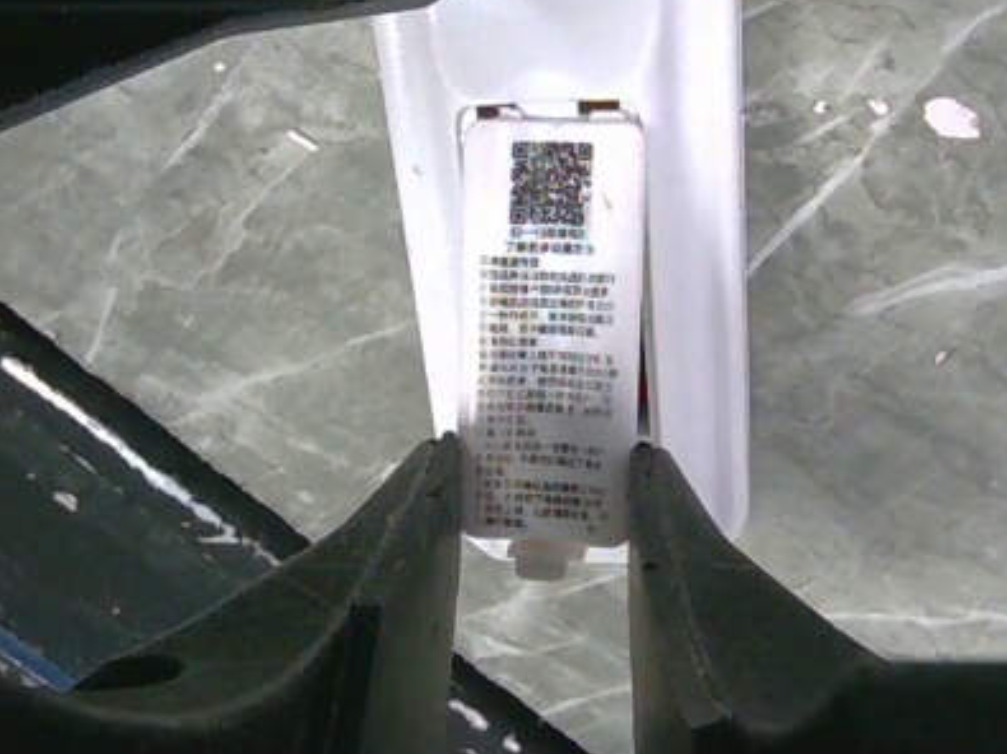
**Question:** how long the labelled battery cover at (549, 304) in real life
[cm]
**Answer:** Roughly 6.4 cm

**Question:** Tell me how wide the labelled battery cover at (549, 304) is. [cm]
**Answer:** Roughly 2.3 cm

